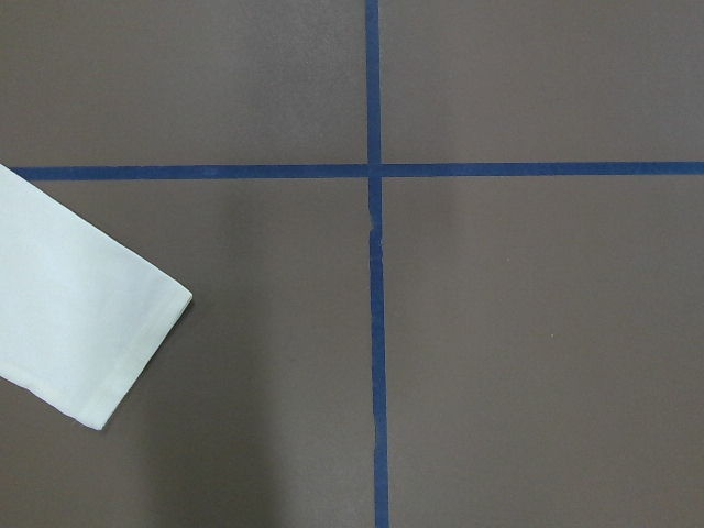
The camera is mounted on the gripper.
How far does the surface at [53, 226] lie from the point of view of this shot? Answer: It's roughly 36 centimeters from the lens.
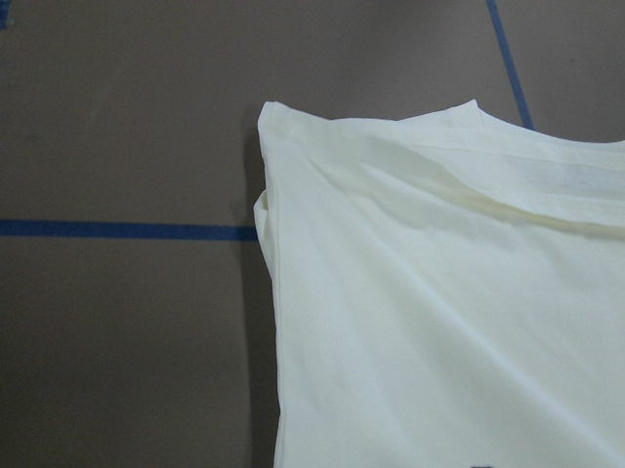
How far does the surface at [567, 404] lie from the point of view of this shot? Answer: It's roughly 29 centimeters from the lens.
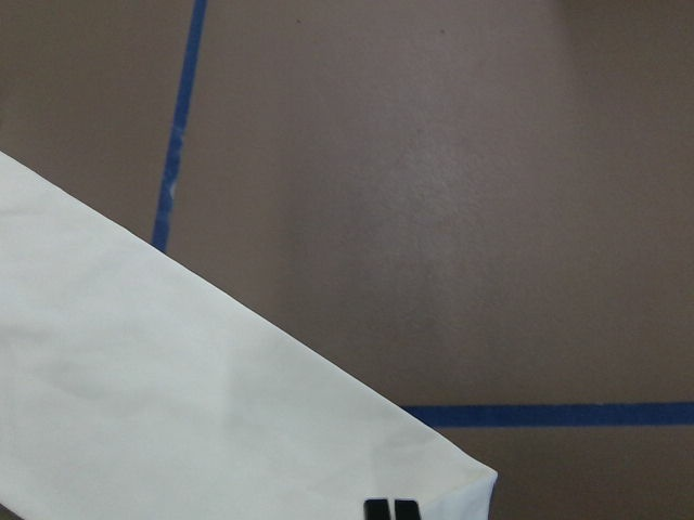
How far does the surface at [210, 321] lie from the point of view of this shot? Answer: It's roughly 27 centimeters from the lens.
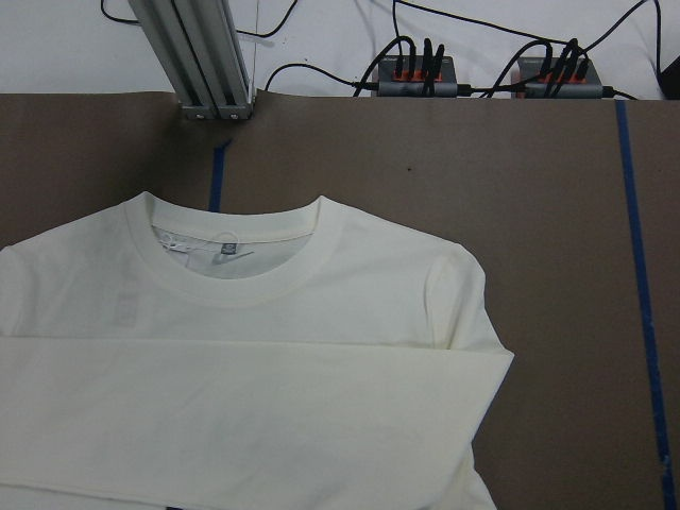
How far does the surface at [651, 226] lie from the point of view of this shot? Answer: It's roughly 46 centimeters from the lens.
